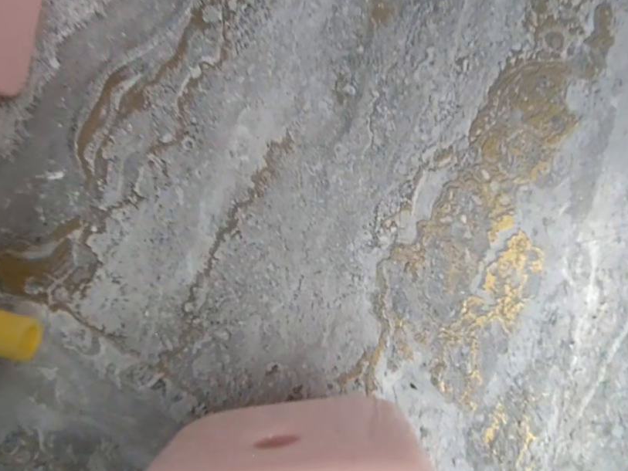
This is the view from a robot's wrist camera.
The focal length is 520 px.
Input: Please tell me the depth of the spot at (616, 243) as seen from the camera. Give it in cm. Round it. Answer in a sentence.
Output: The camera sees the spot at (616, 243) at a depth of 15 centimetres.
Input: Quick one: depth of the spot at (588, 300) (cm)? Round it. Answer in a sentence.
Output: The picture puts the spot at (588, 300) at a depth of 15 centimetres.
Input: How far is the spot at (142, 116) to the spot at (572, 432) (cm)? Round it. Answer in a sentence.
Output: A string stretched from the spot at (142, 116) to the spot at (572, 432) would measure 15 centimetres.
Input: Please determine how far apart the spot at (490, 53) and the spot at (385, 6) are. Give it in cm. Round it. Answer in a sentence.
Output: The actual distance between the spot at (490, 53) and the spot at (385, 6) is close to 3 centimetres.
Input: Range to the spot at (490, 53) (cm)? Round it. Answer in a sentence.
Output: The camera sees the spot at (490, 53) at a depth of 15 centimetres.
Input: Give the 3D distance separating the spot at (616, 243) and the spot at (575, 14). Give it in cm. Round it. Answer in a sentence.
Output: A string stretched from the spot at (616, 243) to the spot at (575, 14) would measure 6 centimetres.
